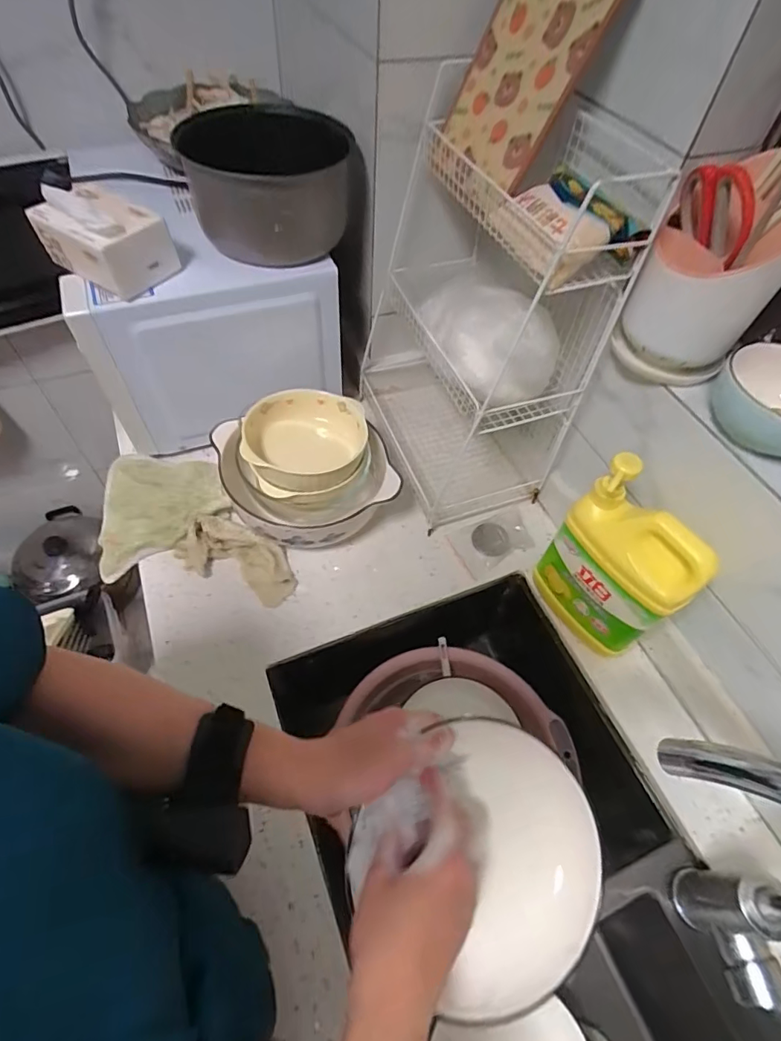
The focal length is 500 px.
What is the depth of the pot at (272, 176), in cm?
63.7
